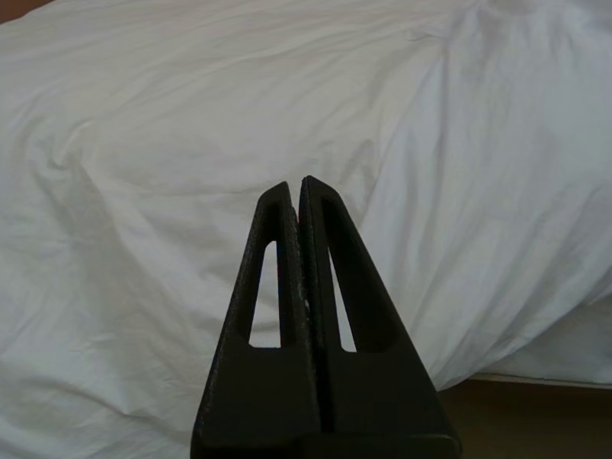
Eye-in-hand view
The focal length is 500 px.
**Question:** how far is it the point at (312, 17) to the point at (75, 167)
In mm, please. Roughly is fine.
**Answer:** 516 mm

**Question:** For this image, determine the depth of the point at (52, 402). In mm, please. Roughly is fine.
**Answer:** 452 mm

**Question:** The point at (137, 43) and the point at (30, 266): which of them is farther from the lens?
**Answer:** the point at (137, 43)

**Question:** the depth at the point at (75, 167)? In mm, please. Roughly is fine.
**Answer:** 472 mm

